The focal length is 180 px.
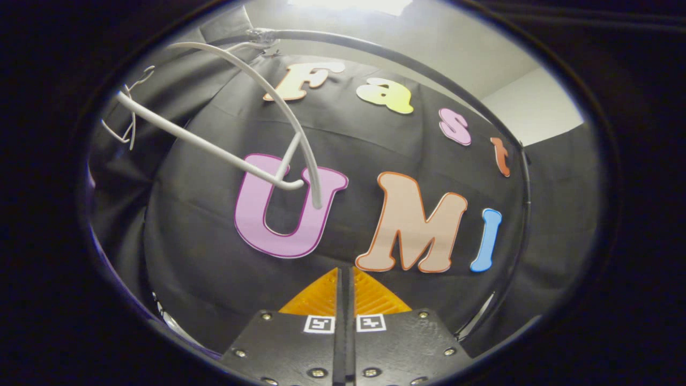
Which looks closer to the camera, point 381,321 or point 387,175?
point 381,321

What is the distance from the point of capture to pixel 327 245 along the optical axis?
40.0 cm

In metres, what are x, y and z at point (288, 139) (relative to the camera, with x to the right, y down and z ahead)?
(-0.160, -0.187, 0.452)

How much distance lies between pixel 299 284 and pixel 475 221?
0.62 meters

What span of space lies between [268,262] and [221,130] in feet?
1.63

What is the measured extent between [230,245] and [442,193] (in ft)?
2.08

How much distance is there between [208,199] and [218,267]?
0.21 meters

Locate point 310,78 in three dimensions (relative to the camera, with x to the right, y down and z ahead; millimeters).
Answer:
(-136, -543, 525)

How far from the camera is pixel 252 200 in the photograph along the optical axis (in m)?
0.40

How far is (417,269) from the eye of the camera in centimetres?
43.0

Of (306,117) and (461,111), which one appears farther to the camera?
(461,111)

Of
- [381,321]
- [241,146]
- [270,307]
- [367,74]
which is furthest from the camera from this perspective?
[367,74]

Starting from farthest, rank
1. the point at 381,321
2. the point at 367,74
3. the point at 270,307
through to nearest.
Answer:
the point at 367,74 > the point at 270,307 > the point at 381,321

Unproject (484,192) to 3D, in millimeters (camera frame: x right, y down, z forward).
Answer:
(568, -22, 524)

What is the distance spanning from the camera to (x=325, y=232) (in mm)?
406

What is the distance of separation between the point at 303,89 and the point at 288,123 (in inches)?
7.95

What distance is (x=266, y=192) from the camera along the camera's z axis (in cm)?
41.0

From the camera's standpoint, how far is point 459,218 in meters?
0.47

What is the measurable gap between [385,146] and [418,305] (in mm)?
580

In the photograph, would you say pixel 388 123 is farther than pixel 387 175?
Yes

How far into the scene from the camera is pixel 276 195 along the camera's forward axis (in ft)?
1.35

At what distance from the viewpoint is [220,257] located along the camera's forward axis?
0.33 meters

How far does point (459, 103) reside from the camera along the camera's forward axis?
66.1cm
